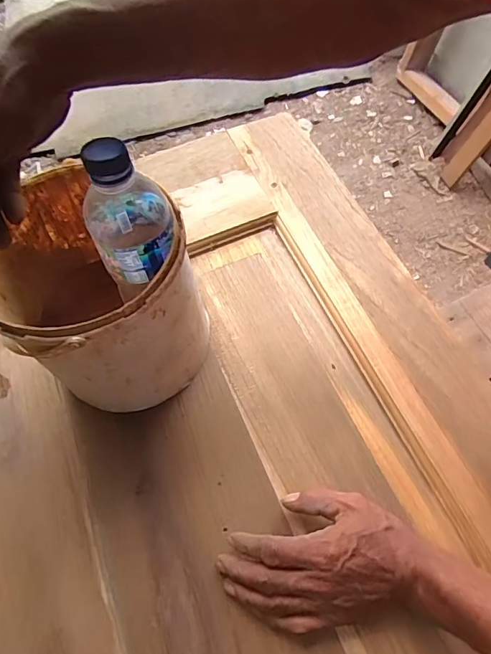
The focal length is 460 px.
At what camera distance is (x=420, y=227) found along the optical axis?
1578 mm

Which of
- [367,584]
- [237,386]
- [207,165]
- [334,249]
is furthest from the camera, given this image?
[207,165]

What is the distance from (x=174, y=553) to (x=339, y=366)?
0.250 meters

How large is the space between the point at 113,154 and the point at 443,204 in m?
1.574

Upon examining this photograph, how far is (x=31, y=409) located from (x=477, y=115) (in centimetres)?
171.2

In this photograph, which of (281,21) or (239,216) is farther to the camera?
(239,216)

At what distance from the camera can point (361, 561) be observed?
1.230 ft

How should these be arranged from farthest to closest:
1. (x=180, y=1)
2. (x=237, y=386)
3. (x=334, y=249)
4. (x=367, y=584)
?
1. (x=334, y=249)
2. (x=237, y=386)
3. (x=367, y=584)
4. (x=180, y=1)

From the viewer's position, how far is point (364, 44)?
312 mm

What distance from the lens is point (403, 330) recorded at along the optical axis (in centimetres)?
51.6

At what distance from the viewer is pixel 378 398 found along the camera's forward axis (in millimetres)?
490

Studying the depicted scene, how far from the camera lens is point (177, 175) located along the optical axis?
0.651 meters

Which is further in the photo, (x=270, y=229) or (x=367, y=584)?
(x=270, y=229)

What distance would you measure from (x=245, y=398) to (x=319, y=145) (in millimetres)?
1546

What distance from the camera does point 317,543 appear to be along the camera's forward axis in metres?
0.382

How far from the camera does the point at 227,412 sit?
1.638ft

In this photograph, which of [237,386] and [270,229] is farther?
[270,229]

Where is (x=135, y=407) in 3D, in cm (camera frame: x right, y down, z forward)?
(-11.7, 8.6, 50.5)

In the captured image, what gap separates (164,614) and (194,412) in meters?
0.182

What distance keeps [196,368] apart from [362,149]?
158.5 cm

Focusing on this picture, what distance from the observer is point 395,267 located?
560 millimetres

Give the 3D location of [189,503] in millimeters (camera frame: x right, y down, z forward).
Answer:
(-54, 171, 461)

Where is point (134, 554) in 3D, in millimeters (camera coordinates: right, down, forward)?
(-102, 212, 443)
